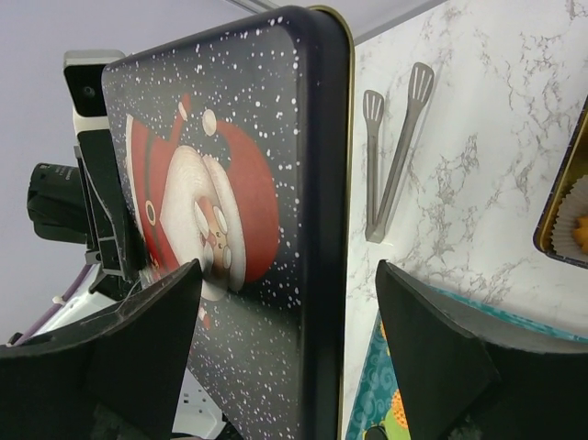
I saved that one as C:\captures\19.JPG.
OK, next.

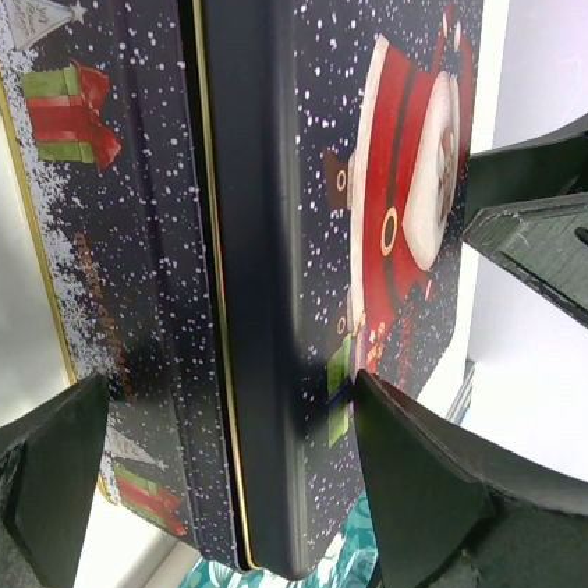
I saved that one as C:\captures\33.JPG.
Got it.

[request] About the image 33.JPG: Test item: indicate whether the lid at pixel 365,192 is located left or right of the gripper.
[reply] right
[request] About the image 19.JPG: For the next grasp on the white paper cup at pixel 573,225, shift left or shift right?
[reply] right
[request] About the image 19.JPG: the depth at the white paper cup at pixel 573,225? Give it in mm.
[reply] 298 mm
